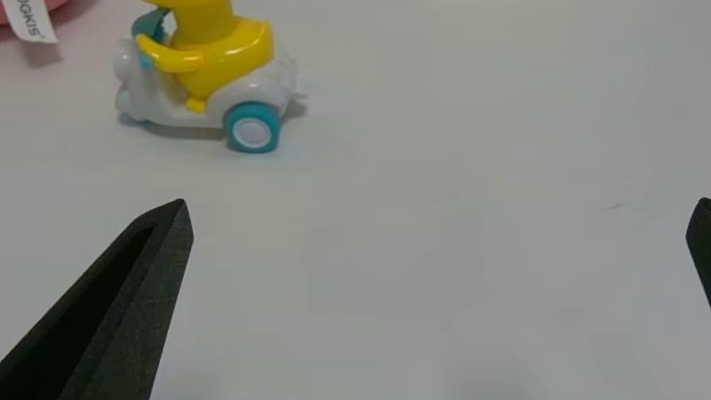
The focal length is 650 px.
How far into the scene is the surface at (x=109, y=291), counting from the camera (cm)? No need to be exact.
10 cm, roughly.
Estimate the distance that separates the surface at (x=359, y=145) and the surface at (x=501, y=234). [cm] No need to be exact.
approx 9 cm
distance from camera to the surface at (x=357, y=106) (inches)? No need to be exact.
Its depth is about 13 in.
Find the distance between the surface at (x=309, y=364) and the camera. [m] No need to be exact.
0.23 m from the camera.
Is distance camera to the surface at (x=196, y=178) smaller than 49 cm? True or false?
true
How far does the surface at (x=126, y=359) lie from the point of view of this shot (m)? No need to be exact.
It's roughly 0.09 m from the lens.
